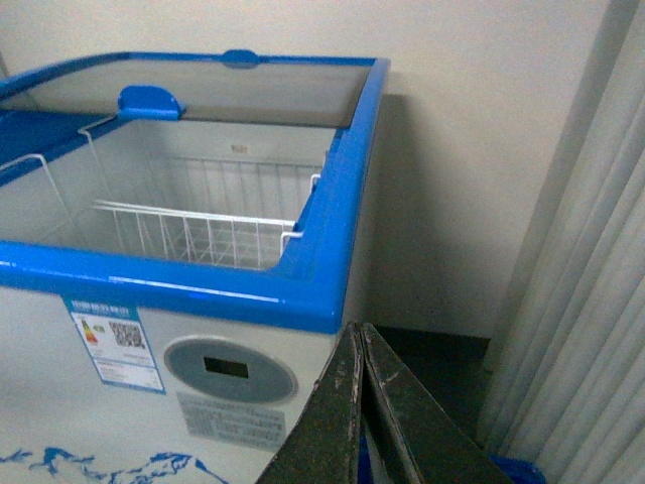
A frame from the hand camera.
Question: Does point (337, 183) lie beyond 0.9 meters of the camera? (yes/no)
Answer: no

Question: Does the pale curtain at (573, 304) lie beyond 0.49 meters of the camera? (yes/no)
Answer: yes

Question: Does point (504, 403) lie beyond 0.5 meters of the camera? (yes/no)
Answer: yes

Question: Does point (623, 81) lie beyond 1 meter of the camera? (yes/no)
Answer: no

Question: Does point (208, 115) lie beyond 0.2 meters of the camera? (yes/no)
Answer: yes

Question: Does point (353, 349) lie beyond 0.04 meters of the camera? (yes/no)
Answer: yes

